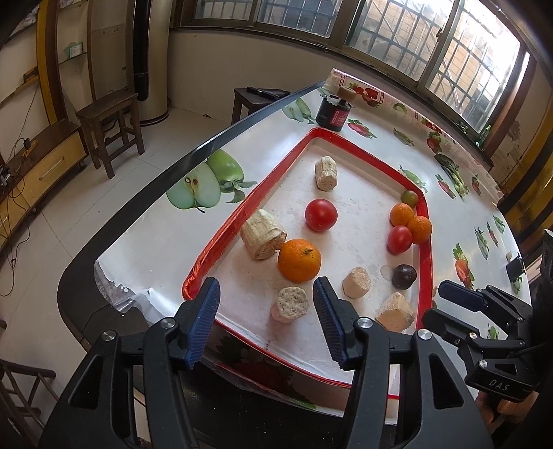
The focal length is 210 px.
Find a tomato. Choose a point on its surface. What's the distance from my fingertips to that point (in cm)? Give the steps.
Where the fingertips would meet: at (265, 282), depth ≈ 13.1 cm
Tomato: at (321, 214), depth ≈ 19.4 cm
Ahead = object depth − fingertip depth = 19.4 − 13.1 = 6.3 cm
Right of the fingertips ≈ 5.2 cm
Down from the fingertips ≈ -4.6 cm
Straight-line distance = √(ahead² + right² + down²) = √(6.3² + 5.2² + (-4.6)²) = 9.4 cm
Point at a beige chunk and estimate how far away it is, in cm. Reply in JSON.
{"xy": [396, 315], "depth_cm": 14.8}
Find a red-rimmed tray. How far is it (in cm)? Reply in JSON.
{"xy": [296, 345], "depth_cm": 14.3}
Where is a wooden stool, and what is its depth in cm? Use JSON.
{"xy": [118, 100], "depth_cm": 90.7}
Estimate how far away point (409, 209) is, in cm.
22.8
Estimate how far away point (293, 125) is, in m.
0.33
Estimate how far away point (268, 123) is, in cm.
28.9
